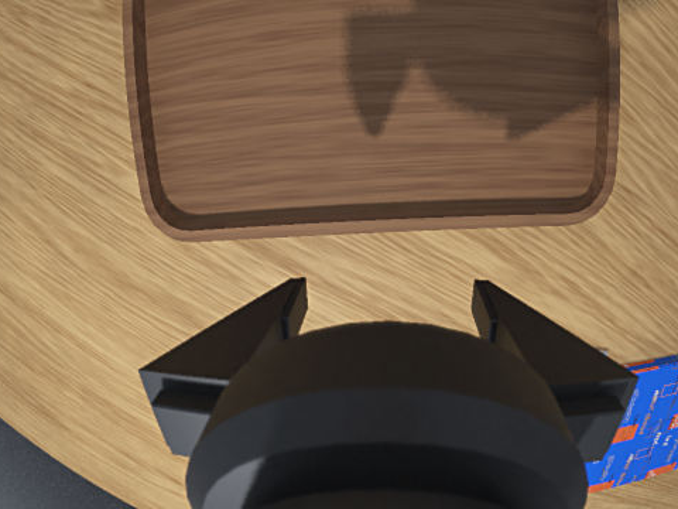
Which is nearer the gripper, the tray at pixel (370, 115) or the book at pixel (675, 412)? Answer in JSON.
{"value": "tray"}
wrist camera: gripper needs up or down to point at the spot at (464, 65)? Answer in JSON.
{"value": "up"}
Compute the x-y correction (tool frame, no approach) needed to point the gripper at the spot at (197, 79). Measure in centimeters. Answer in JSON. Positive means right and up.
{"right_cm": -11.3, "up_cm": 8.3}
